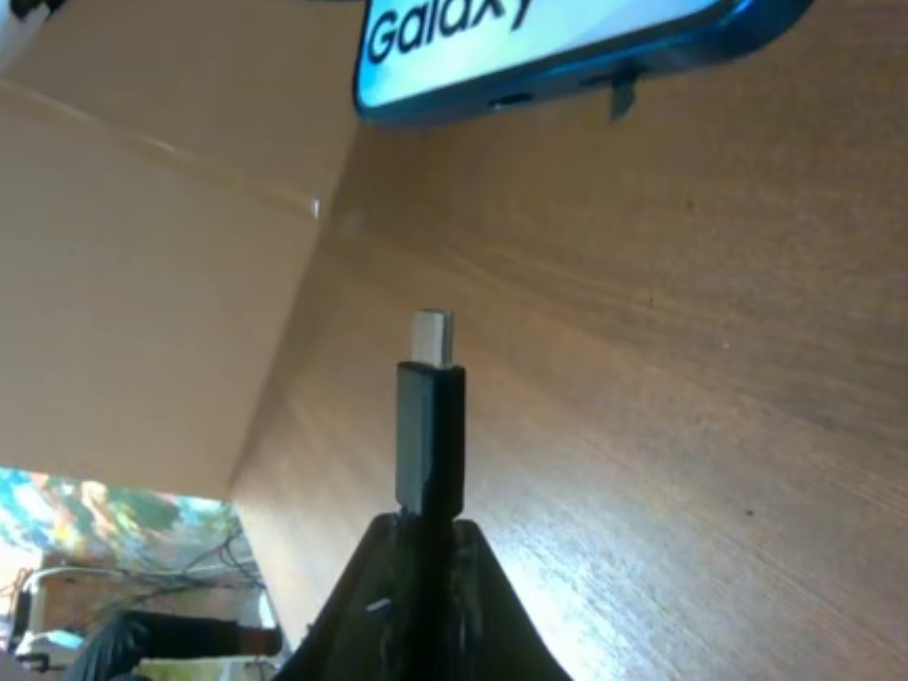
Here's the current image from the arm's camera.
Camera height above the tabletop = 28.6 cm.
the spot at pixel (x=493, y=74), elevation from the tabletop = 24.5 cm.
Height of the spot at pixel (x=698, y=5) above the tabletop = 24.1 cm.
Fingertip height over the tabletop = 22.9 cm.
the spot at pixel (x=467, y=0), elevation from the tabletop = 24.8 cm.
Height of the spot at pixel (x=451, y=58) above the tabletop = 24.7 cm.
